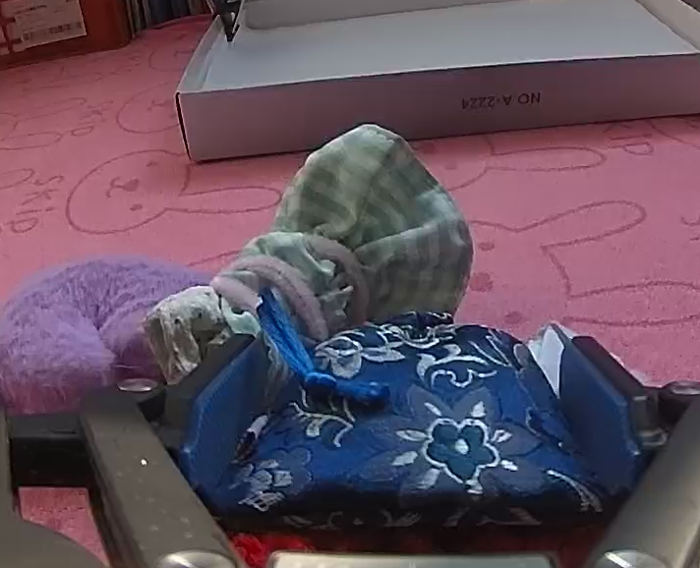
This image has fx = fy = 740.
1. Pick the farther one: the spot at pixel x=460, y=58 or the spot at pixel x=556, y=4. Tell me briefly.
Farther: the spot at pixel x=556, y=4
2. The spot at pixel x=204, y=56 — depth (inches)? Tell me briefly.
15.6 in, roughly.
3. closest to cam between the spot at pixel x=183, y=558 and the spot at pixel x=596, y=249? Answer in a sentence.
The spot at pixel x=183, y=558 is closer.
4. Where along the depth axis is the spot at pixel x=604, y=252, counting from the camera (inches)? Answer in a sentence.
The spot at pixel x=604, y=252 sits about 9.9 in away.
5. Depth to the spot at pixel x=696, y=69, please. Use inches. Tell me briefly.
Roughly 12.4 in.
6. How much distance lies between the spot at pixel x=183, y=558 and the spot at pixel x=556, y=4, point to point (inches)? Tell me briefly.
About 19.9 in, straight-line.
